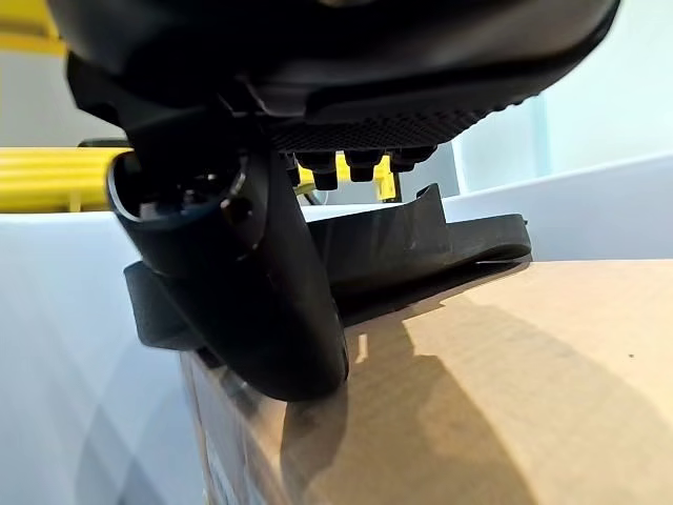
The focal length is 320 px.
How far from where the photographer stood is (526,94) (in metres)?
0.054

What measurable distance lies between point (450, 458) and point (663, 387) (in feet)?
0.217

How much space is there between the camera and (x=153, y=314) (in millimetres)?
131

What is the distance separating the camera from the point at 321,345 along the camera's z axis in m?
0.077

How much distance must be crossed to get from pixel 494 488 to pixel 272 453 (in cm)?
5.1

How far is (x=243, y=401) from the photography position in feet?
0.320

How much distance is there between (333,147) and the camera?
7.6 cm

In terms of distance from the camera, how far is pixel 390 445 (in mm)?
76

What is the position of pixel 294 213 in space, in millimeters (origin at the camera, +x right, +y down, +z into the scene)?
(-8, -10, 65)

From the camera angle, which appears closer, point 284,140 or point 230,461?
point 284,140

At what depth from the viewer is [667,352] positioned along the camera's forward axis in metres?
0.100

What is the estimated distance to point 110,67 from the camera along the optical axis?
0.149ft

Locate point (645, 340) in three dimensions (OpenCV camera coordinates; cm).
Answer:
(11.0, 2.7, 11.2)

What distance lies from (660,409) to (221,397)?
122mm

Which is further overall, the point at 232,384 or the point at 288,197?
the point at 232,384

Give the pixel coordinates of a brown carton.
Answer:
(505, 390)

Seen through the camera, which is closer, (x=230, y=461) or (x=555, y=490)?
(x=555, y=490)

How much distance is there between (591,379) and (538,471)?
44 mm
